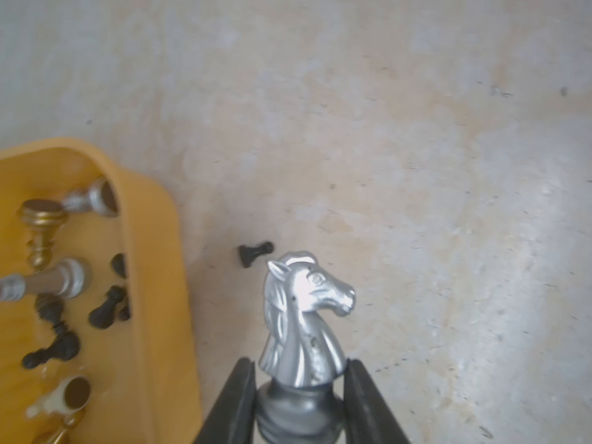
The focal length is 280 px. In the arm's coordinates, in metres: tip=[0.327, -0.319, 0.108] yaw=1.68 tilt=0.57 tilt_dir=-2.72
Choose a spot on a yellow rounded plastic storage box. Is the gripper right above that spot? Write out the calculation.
Yellow rounded plastic storage box: pixel (160, 291)
Going straight down, the gripper lands at: (289, 362)
Error right in the picture ≈ -0.093 m
Error up in the picture ≈ 0.007 m
Picture right, in the arm's axes = (cos(yaw), sin(yaw)) = (cos(1.68), sin(1.68)) = (-0.109, 0.994)
Picture up, in the arm's axes = (-sin(yaw), cos(yaw)) = (-0.994, -0.109)
Move = error right · picture right + error up · picture up = -0.093 · (-0.109, 0.994) + 0.007 · (-0.994, -0.109) = (0.003, -0.093) m
Target = tip + move = (0.327, -0.319) + (0.003, -0.093) = (0.330, -0.412) m
Length of the move = √(0.003² + (-0.093)²) = 0.093 m
Lined up (within 0.02 m)? 0.093 ≥ 0.02, so no
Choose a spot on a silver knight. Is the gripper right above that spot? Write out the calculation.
Silver knight: pixel (304, 317)
Going straight down, the gripper lands at: (289, 362)
Error right in the picture ≈ 0.007 m
Error up in the picture ≈ 0.019 m
Picture right, in the arm's axes = (cos(yaw), sin(yaw)) = (cos(1.68), sin(1.68)) = (-0.109, 0.994)
Picture up, in the arm's axes = (-sin(yaw), cos(yaw)) = (-0.994, -0.109)
Move = error right · picture right + error up · picture up = 0.007 · (-0.109, 0.994) + 0.019 · (-0.994, -0.109) = (-0.020, 0.005) m
Target = tip + move = (0.327, -0.319) + (-0.020, 0.005) = (0.307, -0.314) m
Length of the move = √((-0.020)² + 0.005²) = 0.021 m
Lined up (within 0.02 m)? 0.021 ≥ 0.02, so no
